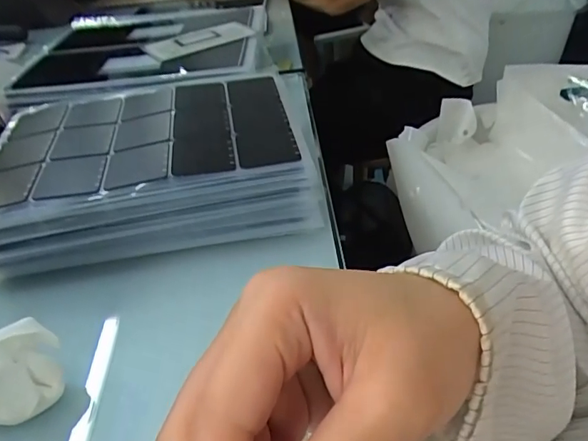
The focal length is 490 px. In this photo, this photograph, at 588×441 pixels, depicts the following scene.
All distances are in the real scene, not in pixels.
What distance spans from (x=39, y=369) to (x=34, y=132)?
0.261 m

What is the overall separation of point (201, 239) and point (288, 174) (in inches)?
3.44

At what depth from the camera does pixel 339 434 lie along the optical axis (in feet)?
0.411

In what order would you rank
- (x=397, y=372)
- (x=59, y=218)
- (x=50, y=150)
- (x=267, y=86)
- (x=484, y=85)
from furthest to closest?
(x=484, y=85) > (x=267, y=86) > (x=50, y=150) > (x=59, y=218) > (x=397, y=372)

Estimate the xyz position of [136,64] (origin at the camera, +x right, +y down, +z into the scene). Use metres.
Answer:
(-0.208, -0.206, 0.654)

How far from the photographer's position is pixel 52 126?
1.559 ft

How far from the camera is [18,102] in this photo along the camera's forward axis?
0.605 m

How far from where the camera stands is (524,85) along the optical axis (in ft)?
3.169

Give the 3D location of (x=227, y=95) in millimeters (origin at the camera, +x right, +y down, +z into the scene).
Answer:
(-67, -127, 502)

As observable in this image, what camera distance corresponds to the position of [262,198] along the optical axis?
38.6 cm

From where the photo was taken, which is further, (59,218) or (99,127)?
(99,127)

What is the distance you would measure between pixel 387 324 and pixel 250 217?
0.839 feet

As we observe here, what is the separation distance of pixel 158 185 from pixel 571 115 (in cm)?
98.6

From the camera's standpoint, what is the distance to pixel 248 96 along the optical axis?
49.7 centimetres

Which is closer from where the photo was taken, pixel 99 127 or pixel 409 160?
pixel 99 127

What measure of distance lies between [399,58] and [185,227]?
0.858 metres

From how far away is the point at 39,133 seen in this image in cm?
46.7

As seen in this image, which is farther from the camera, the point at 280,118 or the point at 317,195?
the point at 280,118

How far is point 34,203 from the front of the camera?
1.234ft

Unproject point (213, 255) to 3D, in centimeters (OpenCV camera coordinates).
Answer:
(-6.7, 2.9, 40.7)

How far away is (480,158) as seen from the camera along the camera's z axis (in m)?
0.985

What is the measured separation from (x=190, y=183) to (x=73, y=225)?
0.096 m

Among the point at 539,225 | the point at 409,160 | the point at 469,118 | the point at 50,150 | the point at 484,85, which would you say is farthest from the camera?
the point at 484,85
